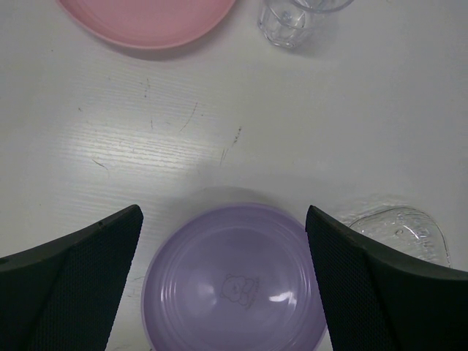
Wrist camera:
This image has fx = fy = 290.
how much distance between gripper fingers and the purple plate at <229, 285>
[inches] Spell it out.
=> seven inches
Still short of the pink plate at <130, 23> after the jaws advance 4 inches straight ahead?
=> yep
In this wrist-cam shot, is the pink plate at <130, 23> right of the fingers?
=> nope
